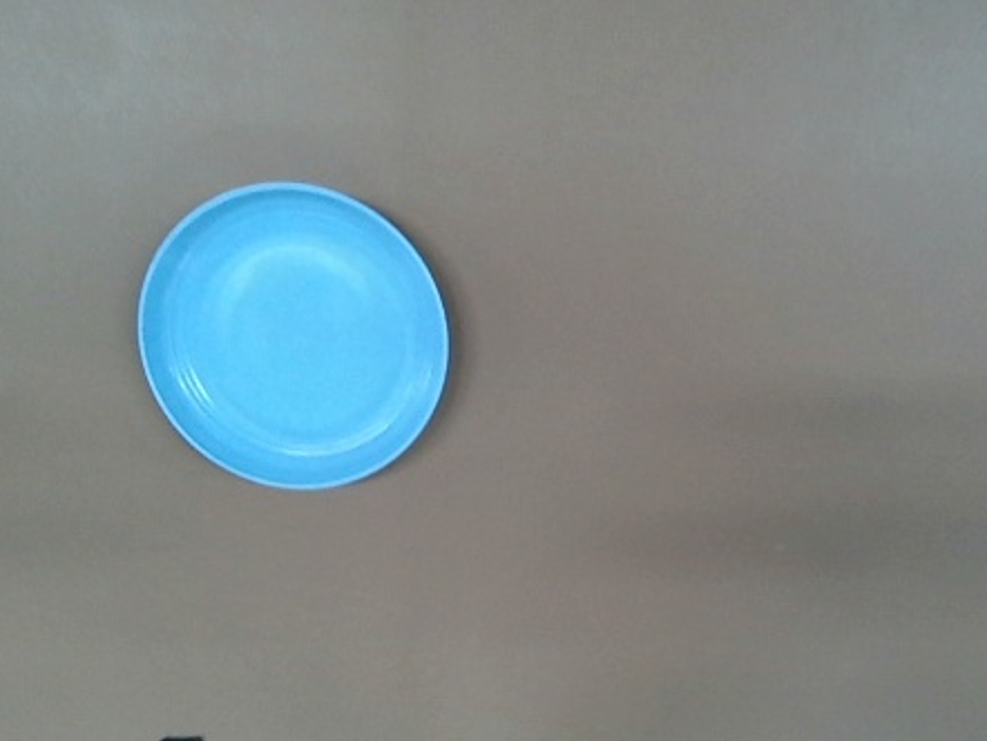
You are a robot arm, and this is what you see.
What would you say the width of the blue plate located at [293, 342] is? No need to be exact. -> Something like 20 centimeters.
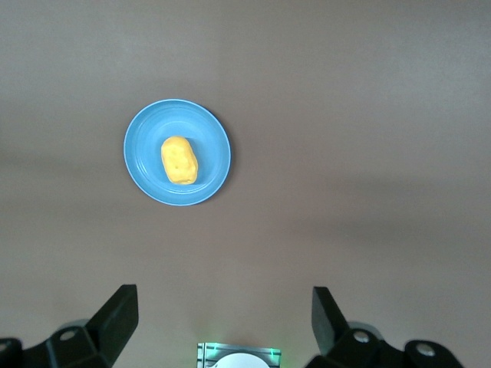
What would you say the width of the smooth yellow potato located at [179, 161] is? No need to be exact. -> Something like 6 centimeters.
